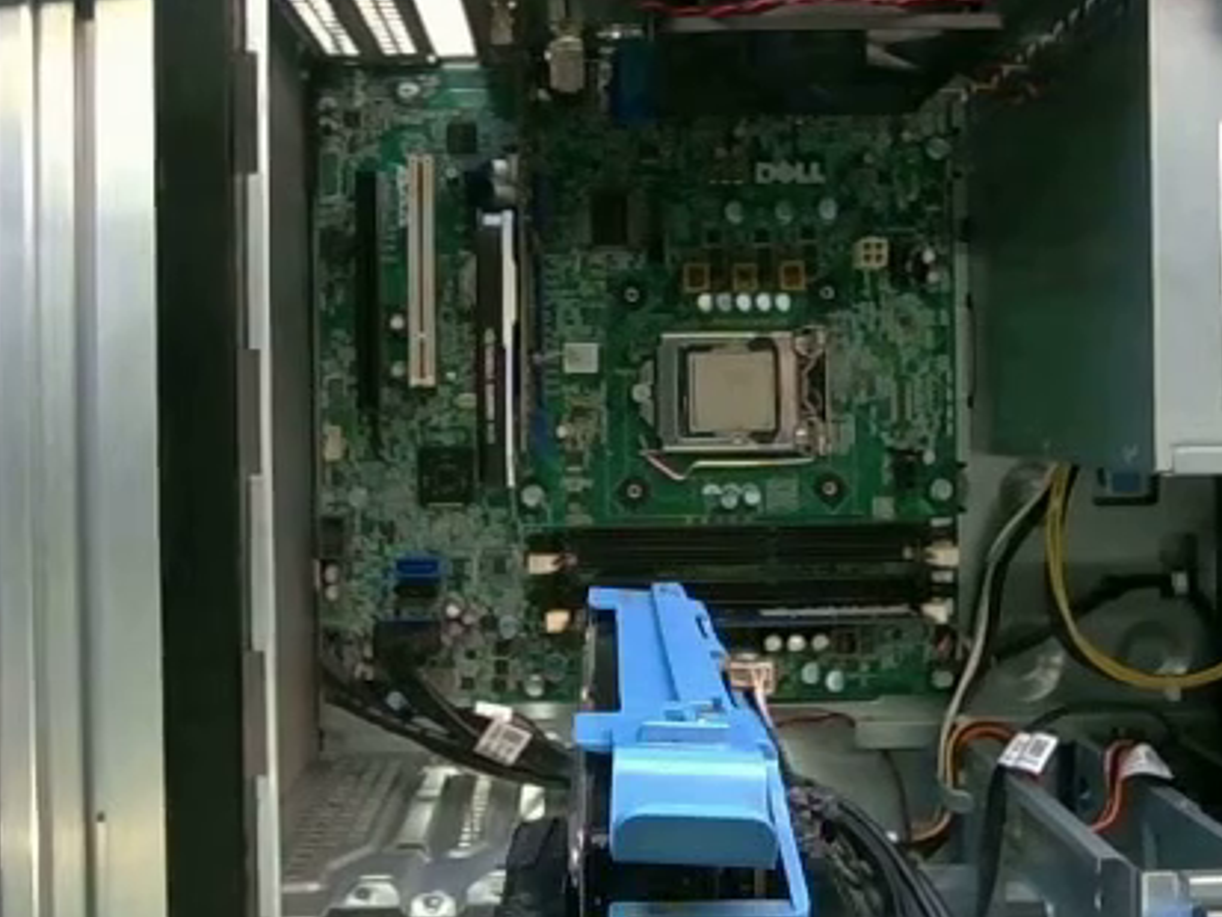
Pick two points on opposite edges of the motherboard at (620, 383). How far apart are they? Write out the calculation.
True size ≈ 24.2 cm
Opposite edges: (318, 383), (954, 383)
Size in pixels = 954 - 318 = 636 px
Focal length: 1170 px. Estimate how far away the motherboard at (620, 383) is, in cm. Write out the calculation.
Distance from the camera = focal length · true size / size in pixels = 1170 · 24.2 / 636 = 44.5 cm
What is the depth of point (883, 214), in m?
0.45
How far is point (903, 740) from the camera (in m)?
0.45
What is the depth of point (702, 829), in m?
0.12
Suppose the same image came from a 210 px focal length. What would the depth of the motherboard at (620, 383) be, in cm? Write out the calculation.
Distance from the camera = focal length · true size / size in pixels = 210 · 24.2 / 636 = 8.0 cm
